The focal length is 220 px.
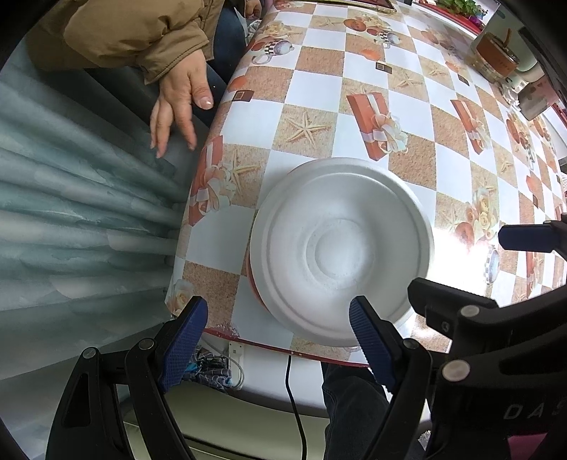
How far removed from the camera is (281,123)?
0.748 ft

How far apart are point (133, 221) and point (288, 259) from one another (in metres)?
0.614

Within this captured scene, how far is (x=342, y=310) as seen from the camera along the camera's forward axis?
0.576ft

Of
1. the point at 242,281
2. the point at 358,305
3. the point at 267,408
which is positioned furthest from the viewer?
the point at 267,408

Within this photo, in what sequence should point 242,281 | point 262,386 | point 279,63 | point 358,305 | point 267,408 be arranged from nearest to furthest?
point 358,305 → point 242,281 → point 279,63 → point 267,408 → point 262,386

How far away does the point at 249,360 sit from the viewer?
70.5cm

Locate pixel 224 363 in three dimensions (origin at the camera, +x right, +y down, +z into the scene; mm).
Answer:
(-223, 501, 694)

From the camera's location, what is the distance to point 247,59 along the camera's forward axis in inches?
9.78

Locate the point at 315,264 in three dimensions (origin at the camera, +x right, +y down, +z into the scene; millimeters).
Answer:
(29, 31, 196)

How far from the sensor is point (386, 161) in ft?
0.700

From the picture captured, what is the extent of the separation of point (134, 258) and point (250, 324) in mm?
617

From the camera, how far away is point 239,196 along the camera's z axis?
0.719ft

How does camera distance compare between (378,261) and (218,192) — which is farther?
(218,192)

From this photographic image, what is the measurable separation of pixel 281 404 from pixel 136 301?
679 millimetres

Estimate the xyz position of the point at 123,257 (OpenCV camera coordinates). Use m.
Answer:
(-0.496, 0.079, 0.546)

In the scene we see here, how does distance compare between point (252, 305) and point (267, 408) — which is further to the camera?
point (267, 408)

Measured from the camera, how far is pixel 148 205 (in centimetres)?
59.8

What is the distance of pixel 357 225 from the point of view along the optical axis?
0.194m

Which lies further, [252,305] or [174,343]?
[252,305]

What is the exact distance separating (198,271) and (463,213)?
0.311 meters

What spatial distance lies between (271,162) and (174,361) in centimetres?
20.0

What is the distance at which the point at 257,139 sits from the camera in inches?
8.93

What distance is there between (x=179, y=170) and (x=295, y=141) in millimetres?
713
